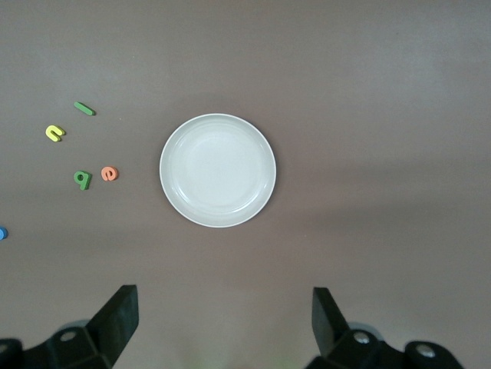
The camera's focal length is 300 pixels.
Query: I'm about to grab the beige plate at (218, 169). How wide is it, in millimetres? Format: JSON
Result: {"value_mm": 200}
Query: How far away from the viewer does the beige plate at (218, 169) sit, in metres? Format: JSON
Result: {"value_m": 0.525}
